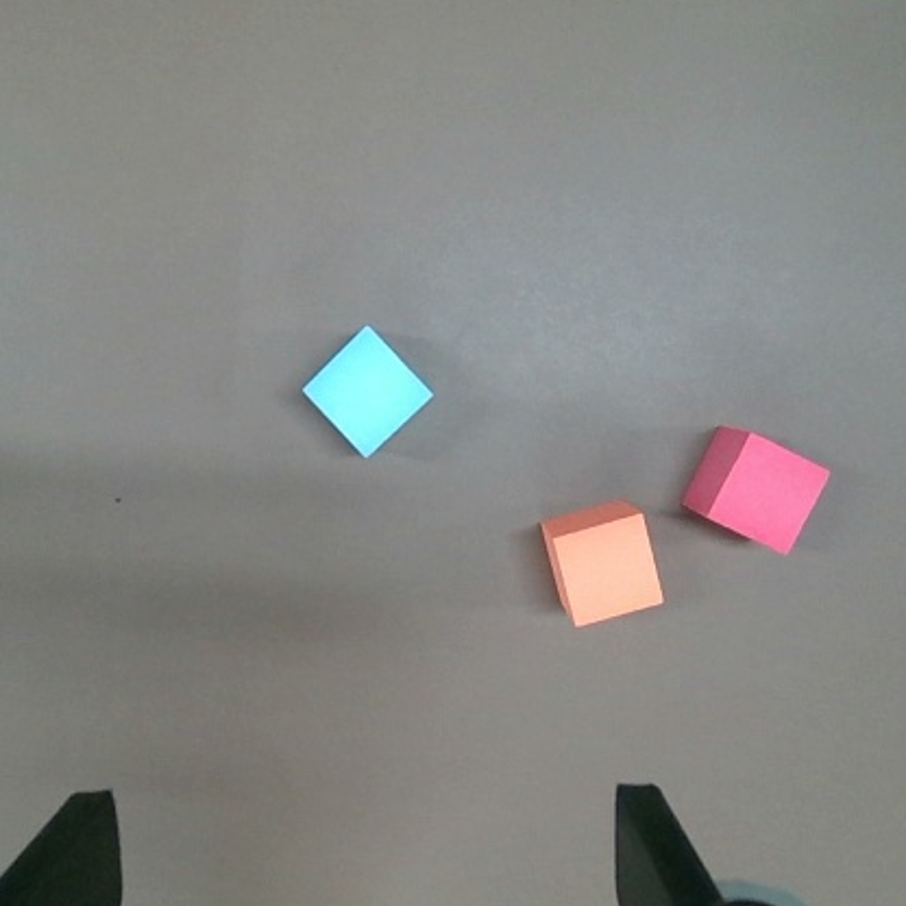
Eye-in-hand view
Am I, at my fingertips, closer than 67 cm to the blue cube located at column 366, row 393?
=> Yes.
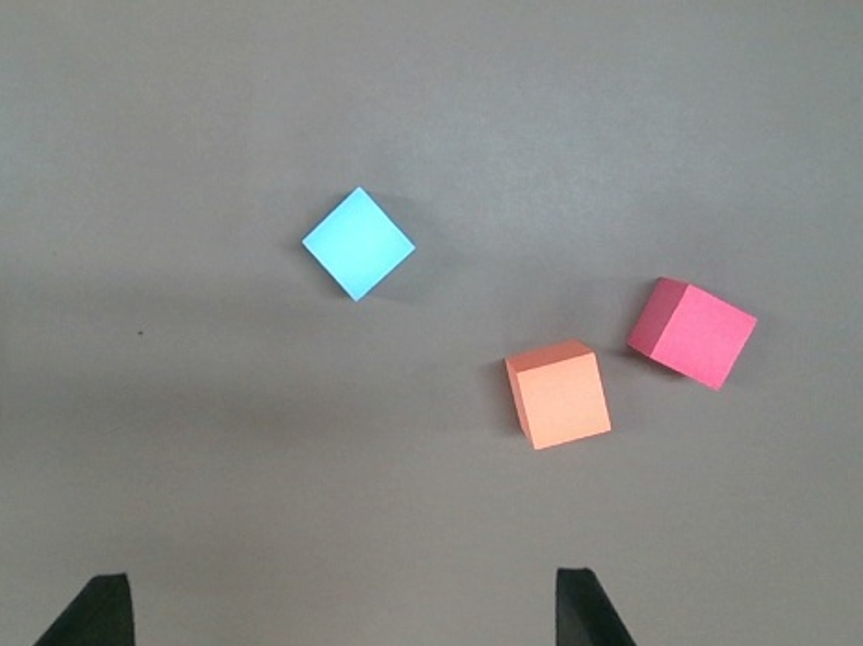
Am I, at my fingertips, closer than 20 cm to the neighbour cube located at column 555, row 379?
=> No.
